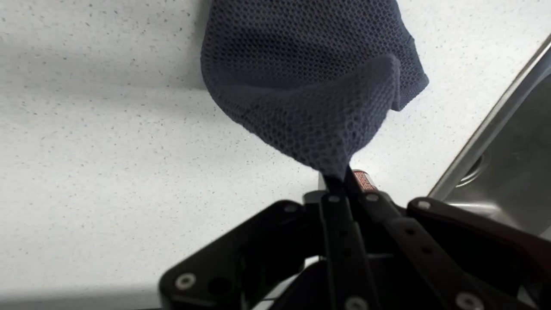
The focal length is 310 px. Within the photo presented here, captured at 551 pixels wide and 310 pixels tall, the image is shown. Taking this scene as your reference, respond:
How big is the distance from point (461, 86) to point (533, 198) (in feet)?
2.133

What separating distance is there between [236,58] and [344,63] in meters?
0.091

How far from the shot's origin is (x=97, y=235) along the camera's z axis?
0.414 meters

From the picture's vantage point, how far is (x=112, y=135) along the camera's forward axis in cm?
32.8

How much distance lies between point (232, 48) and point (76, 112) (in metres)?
0.174

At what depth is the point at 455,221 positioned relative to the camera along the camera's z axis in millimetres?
111

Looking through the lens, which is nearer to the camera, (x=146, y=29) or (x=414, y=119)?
(x=146, y=29)

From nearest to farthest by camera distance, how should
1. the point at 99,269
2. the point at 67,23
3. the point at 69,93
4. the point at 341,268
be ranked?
the point at 341,268, the point at 67,23, the point at 69,93, the point at 99,269

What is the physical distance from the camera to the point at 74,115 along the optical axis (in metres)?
0.305

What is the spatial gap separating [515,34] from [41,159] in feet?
1.757

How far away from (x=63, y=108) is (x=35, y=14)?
8.5 centimetres

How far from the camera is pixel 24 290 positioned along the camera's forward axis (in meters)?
0.451

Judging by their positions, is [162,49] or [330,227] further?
[162,49]

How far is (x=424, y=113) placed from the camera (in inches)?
15.83

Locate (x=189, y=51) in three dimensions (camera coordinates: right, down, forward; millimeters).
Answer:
(-82, -93, 290)

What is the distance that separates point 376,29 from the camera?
25.8cm

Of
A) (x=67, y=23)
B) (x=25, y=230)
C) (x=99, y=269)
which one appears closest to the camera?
(x=67, y=23)

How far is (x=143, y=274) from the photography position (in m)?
0.487

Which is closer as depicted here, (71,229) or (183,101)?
(183,101)

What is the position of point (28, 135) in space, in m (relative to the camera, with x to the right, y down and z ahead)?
(-0.245, -0.016, 0.308)

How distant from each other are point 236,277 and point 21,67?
297 mm

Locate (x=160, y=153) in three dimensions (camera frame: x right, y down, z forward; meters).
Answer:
(-0.133, 0.003, 0.355)

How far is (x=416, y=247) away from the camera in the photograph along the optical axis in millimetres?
89
